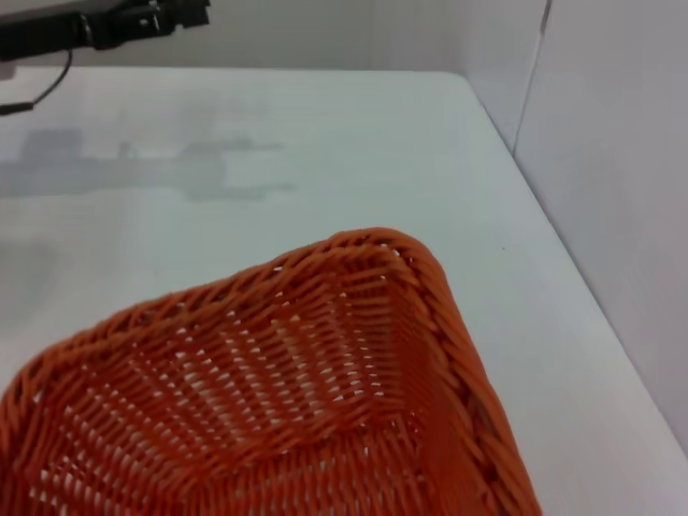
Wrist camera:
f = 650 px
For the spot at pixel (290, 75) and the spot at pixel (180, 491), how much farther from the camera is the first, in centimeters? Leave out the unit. 38.4
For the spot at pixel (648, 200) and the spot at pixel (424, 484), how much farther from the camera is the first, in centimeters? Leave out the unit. 6.2
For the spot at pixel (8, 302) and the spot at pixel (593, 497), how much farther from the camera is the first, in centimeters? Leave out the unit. 7.8
